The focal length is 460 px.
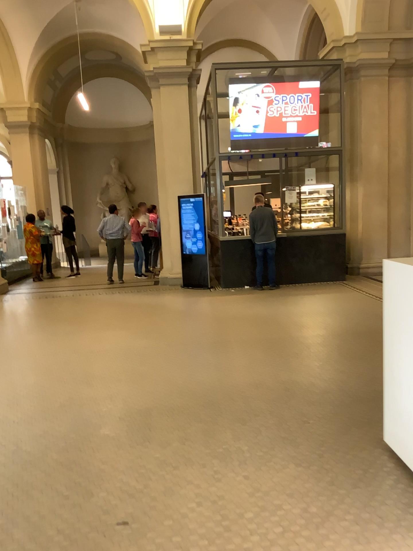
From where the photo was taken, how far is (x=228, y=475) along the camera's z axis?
257cm

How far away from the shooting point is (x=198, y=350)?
15.9 ft

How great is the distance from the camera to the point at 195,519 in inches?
87.6

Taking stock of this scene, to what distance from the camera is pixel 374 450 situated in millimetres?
2775

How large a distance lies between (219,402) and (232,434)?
0.52 meters

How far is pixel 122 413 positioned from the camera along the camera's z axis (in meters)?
3.43

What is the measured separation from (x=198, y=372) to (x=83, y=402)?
3.48ft

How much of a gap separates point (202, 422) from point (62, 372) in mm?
1768

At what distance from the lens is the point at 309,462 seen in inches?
105

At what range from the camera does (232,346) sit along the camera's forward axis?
491cm

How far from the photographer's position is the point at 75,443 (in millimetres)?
3016

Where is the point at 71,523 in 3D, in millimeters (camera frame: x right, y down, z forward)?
(-668, 1220, 2242)

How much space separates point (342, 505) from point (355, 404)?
121cm

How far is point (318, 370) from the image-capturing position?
13.5 ft

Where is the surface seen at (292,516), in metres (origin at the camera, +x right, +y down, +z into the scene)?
(0.41, 1.17, 2.21)

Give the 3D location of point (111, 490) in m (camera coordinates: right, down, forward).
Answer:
(-0.52, 1.18, 2.48)
